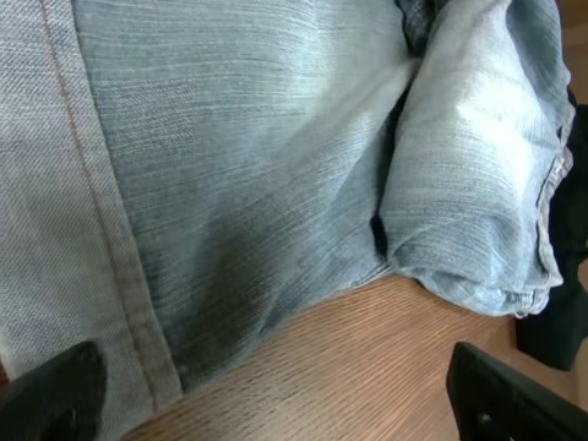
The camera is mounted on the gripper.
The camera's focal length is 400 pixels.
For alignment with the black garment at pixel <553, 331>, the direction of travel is right.
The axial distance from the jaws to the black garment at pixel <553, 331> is 22.1 cm.
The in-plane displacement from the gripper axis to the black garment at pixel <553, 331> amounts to 26.2 cm to the right and 18.7 cm down.
